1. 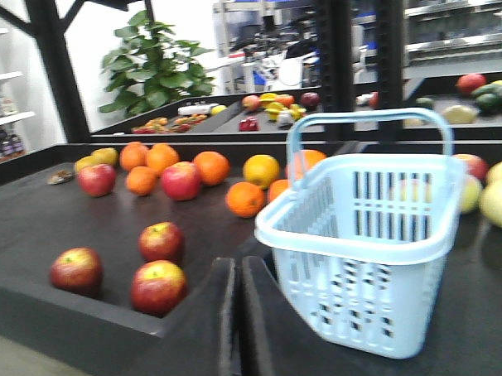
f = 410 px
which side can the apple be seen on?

left

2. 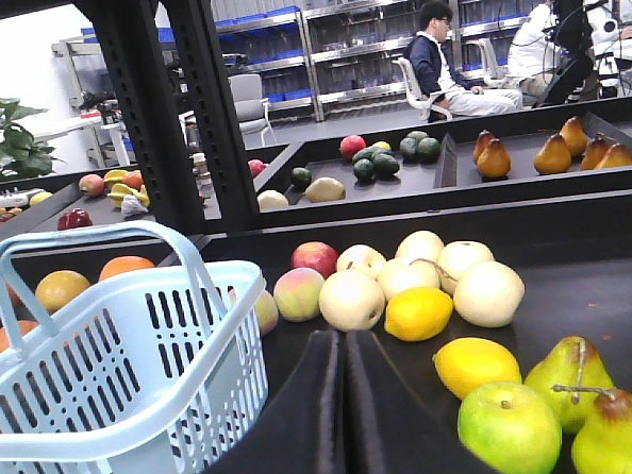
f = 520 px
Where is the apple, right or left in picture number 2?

right

